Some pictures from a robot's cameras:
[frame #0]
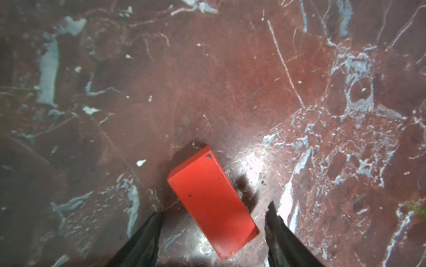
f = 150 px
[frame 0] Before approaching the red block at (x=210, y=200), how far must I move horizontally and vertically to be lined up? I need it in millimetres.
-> left: 2 mm, then up: 15 mm
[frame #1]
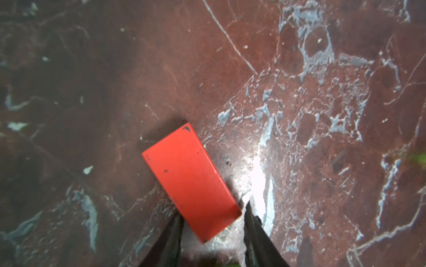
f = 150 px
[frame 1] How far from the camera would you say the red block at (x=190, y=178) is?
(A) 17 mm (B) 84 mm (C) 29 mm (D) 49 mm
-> B
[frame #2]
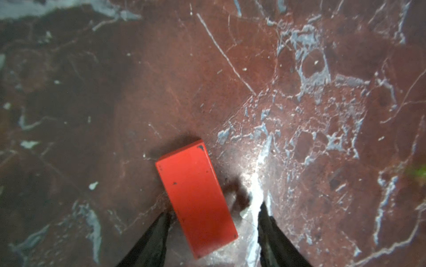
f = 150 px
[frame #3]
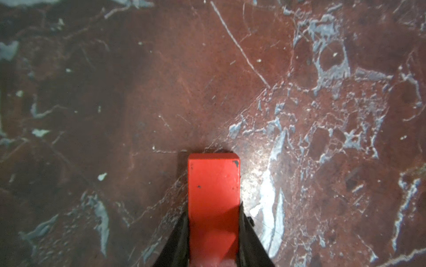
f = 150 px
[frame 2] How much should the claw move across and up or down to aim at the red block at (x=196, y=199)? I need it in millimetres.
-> left: 9 mm, then up: 18 mm
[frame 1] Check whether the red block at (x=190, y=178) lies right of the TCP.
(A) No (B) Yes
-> A
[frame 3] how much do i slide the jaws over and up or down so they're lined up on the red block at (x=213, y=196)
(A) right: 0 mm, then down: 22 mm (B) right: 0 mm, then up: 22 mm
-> B
